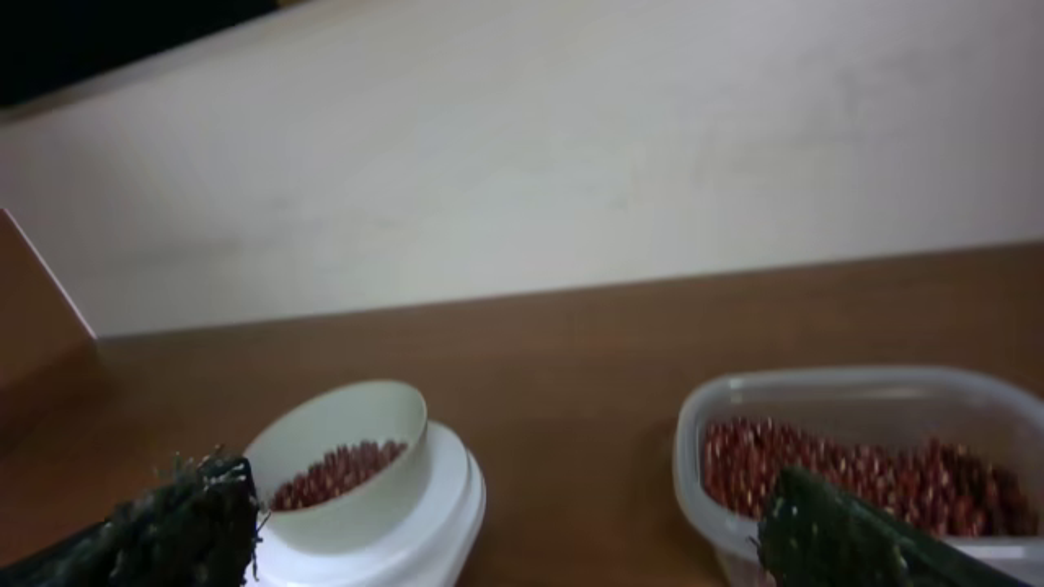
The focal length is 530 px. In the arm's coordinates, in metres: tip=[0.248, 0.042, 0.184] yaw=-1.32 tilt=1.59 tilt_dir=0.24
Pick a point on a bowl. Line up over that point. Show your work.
Bowl: pixel (371, 410)
Where the gripper would land: below the image
Offset right in the image ≈ -0.140 m
Offset up in the image ≈ 0.239 m
Image right, in the arm's axes = (cos(yaw), sin(yaw)) = (cos(-1.32), sin(-1.32)) = (0.248, -0.969)
Image up, in the arm's axes = (-sin(yaw), cos(yaw)) = (0.969, 0.248)
Move = offset right × image right + offset up × image up = -0.140 × (0.248, -0.969) + 0.239 × (0.969, 0.248) = (0.197, 0.195) m
New position = tip + move = (0.248, 0.042) + (0.197, 0.195) = (0.445, 0.237) m
Length of the move = √(0.197² + 0.195²) = 0.277 m
Lined up before moving (within 0.02 m)? 0.277 ≥ 0.02, so no
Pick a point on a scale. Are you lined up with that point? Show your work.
Scale: pixel (415, 556)
Where the gripper would land: below the image
Offset right in the image ≈ -0.100 m
Offset up in the image ≈ 0.139 m
Image right, in the arm's axes = (cos(yaw), sin(yaw)) = (cos(-1.32), sin(-1.32)) = (0.248, -0.969)
Image up, in the arm's axes = (-sin(yaw), cos(yaw)) = (0.969, 0.248)
Move = offset right × image right + offset up × image up = -0.100 × (0.248, -0.969) + 0.139 × (0.969, 0.248) = (0.110, 0.131) m
New position = tip + move = (0.248, 0.042) + (0.110, 0.131) = (0.358, 0.173) m
Length of the move = √(0.110² + 0.131²) = 0.171 m
Lined up (within 0.02 m)? 0.171 ≥ 0.02, so no
